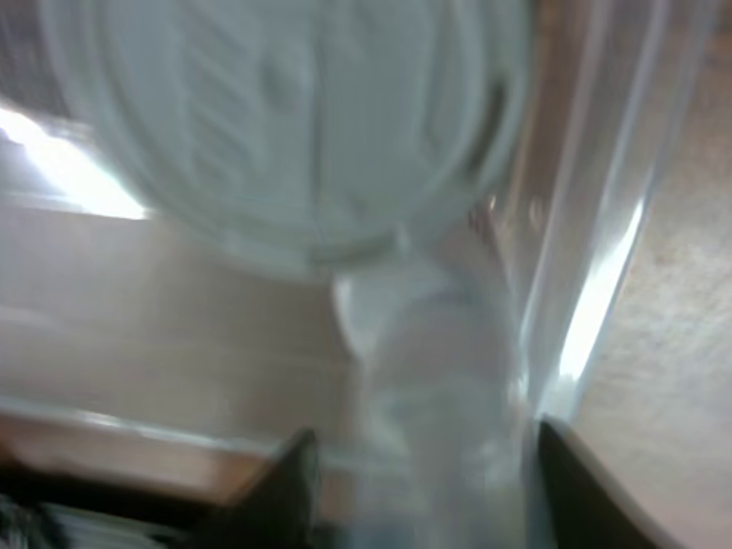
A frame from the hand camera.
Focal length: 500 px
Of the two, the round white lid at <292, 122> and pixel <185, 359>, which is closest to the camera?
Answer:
The round white lid at <292, 122> is the nearer one.
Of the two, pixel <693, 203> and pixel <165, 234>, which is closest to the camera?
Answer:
Pixel <693, 203> is the nearer one.
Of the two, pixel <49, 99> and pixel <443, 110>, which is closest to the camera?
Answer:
Pixel <443, 110> is the nearer one.
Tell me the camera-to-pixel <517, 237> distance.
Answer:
Pixel <517, 237> sits about 19.5 centimetres away.
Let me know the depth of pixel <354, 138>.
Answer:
The depth is 18.6 centimetres.
